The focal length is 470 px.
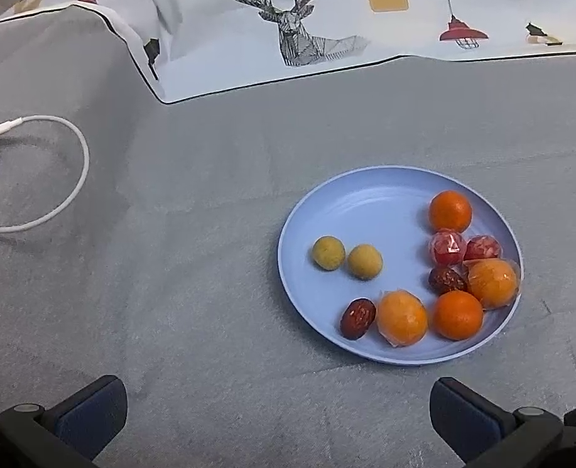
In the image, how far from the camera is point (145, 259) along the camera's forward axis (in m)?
0.392

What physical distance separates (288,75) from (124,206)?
291mm

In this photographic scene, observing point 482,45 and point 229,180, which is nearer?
point 229,180

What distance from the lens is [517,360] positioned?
30.9 centimetres

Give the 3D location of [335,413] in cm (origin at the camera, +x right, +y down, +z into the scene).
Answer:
(3.3, 12.2, 30.2)

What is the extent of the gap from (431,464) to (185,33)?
1.968ft

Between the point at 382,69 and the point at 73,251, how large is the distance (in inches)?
17.26

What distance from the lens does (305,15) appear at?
630 millimetres

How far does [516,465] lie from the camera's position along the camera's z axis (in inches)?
2.72

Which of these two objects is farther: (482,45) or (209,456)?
(482,45)

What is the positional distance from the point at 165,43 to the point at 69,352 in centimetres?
47.7

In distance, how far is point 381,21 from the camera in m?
0.632

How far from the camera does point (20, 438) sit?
7.5cm

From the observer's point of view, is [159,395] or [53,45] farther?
[53,45]

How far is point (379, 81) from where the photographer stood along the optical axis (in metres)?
0.557

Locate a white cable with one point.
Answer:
(85,170)

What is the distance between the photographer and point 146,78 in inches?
21.28

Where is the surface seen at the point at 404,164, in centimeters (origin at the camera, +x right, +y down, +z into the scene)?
(11.7, -7.1, 45.9)
